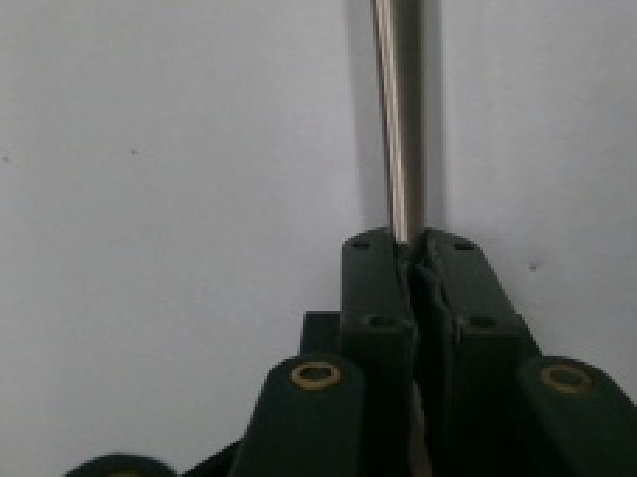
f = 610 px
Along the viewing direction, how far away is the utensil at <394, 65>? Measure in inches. 4.1 inches
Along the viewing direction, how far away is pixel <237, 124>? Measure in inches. 4.9 inches
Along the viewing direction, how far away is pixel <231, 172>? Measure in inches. 4.9 inches
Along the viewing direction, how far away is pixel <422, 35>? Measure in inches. 4.2 inches
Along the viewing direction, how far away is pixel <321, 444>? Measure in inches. 2.3 inches
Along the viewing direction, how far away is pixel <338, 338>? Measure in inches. 3.0 inches
